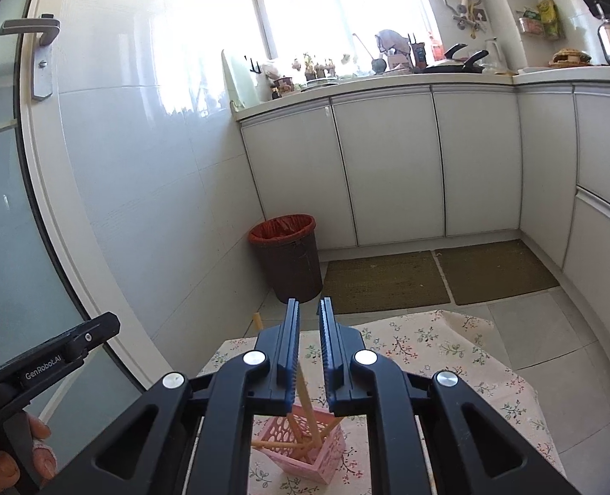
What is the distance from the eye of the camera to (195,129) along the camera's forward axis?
2.433 ft

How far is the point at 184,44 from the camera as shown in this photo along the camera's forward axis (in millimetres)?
640

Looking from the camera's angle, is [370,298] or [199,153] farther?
[370,298]

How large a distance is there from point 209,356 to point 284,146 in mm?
835

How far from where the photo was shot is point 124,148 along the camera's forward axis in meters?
0.480

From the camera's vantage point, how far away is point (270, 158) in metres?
1.059

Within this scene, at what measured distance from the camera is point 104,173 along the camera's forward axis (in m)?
0.428

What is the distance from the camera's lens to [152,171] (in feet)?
1.895

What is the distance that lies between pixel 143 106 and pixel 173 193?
0.264 metres

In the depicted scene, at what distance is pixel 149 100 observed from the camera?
1.768ft

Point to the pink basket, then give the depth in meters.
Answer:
(309, 451), 0.234 meters

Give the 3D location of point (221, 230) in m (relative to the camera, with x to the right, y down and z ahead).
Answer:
(-0.287, -0.056, 0.868)

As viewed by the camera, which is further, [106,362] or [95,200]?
[95,200]

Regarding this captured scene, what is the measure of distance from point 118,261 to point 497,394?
745mm

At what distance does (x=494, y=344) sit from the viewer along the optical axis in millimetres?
588

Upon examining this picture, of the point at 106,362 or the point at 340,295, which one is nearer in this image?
the point at 106,362

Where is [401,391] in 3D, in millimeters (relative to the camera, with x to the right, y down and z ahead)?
(26, 39, 60)

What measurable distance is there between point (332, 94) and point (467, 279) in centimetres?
88.8
